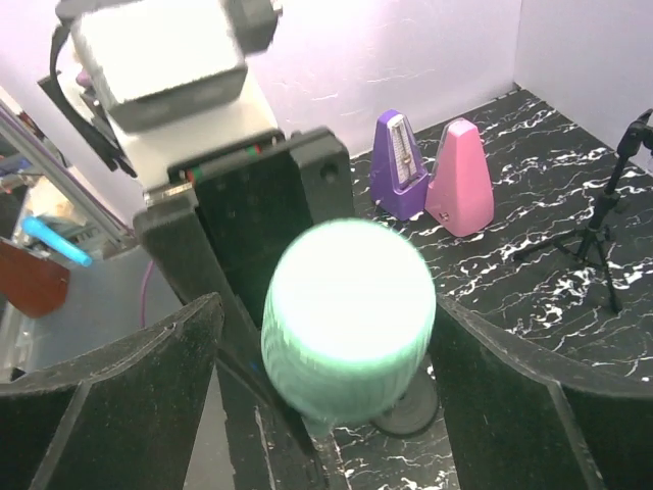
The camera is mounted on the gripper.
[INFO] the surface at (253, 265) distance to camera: 183 mm
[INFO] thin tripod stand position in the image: (602, 235)
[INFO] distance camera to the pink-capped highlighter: not in the image
